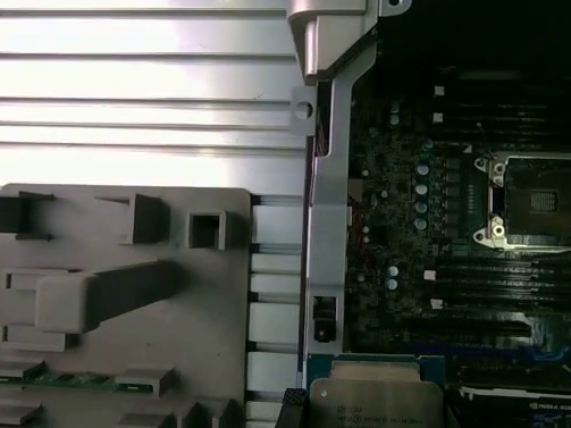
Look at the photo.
(1) How far would I have to move to get from pixel <319, 158> to the cpu seen at <374, 424> in a straight line?
Options: 11.9cm | 16.9cm
Solution: 11.9cm
(2) How far is the cpu seen at <374, 424> from me, looking through this camera?
Options: 6.3cm | 13.2cm | 9.1cm
Solution: 13.2cm
(3) Tell me the distance between the camera and pixel <504, 60>.
Options: 19.6cm | 29.3cm
Solution: 29.3cm
(4) Checking: how far is pixel <31, 263> from my camera right now?
Options: 58.1cm | 38.7cm
Solution: 38.7cm
(5) Need depth of pixel <319, 158> from the camera.
Options: 21.2cm | 9.7cm
Solution: 21.2cm
(6) Estimate the true distance between pixel <191, 256> and pixel <447, 271>.
Options: 10.1cm | 20.1cm
Solution: 20.1cm
